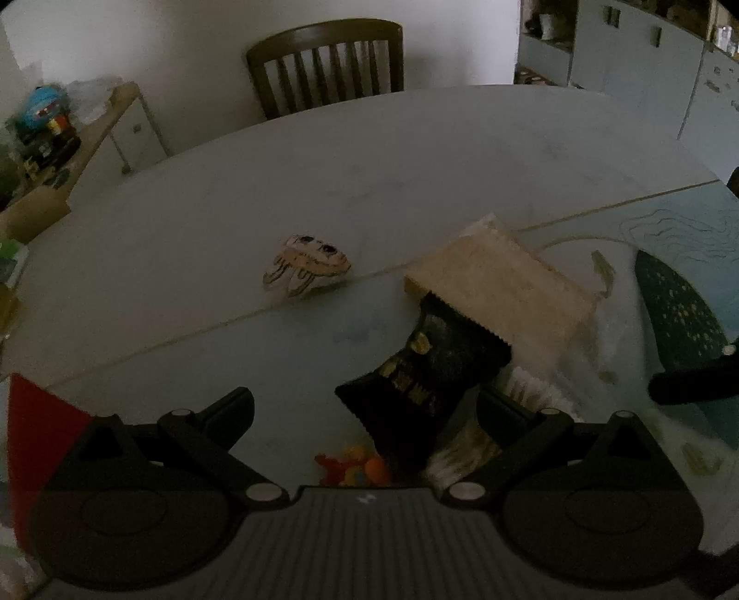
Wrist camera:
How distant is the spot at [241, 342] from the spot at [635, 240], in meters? The distance is about 0.334m.
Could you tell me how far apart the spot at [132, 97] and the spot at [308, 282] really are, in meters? Roughly 0.950m.
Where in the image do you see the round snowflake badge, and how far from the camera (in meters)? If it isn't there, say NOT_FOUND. NOT_FOUND
